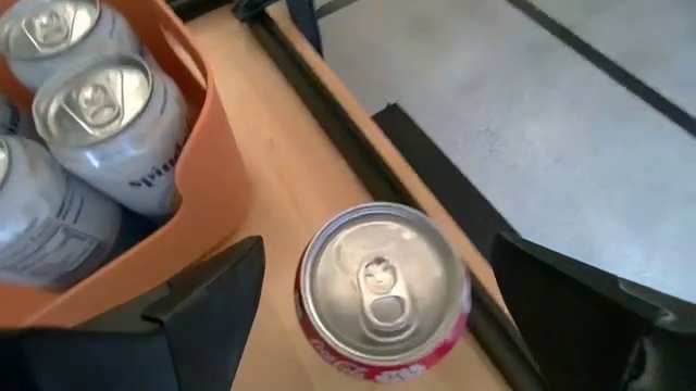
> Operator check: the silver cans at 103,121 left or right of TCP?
left
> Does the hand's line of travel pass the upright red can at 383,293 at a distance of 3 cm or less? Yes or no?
yes
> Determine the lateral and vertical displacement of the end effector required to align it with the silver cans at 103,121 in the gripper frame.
left by 12.1 cm, up by 3.2 cm
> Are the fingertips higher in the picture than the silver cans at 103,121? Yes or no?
no
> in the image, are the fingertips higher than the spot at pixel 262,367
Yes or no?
yes
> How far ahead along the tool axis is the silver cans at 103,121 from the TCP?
approx. 6.4 cm
